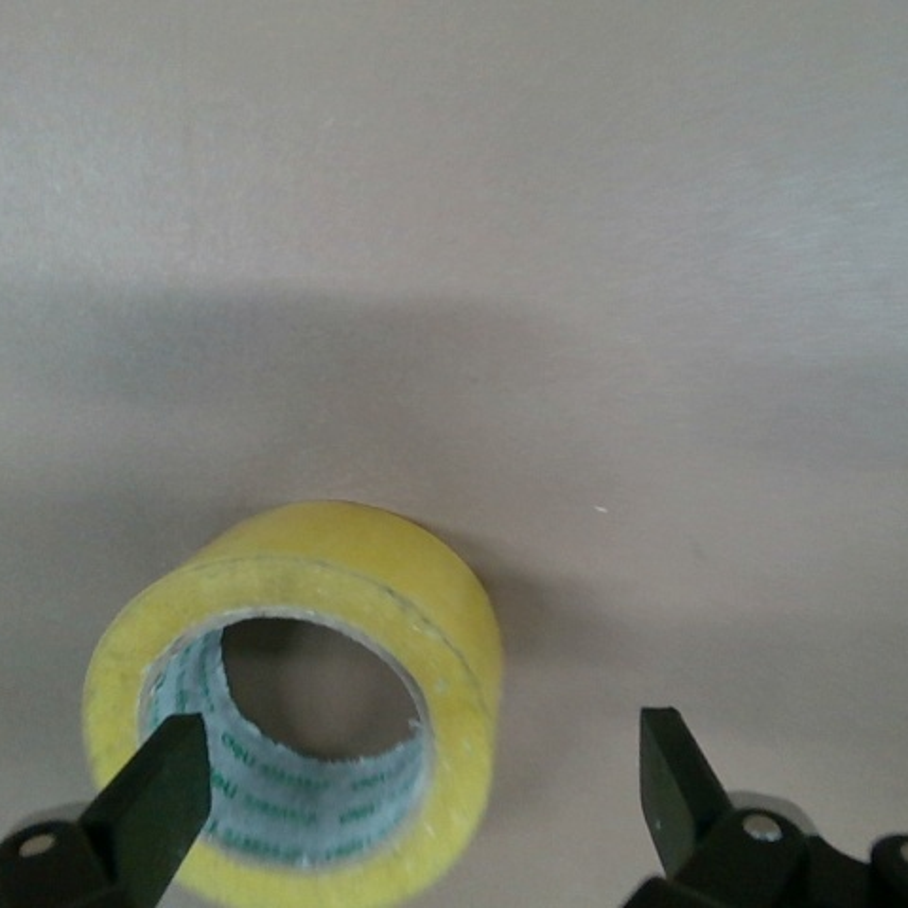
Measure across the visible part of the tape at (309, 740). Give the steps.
Real size ≈ 10.8 cm
Edges: (84, 705), (496, 705)
Size in pixels = 496 - 84 = 412 px
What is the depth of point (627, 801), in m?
0.230
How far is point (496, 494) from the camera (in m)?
0.215
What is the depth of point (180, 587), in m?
0.180
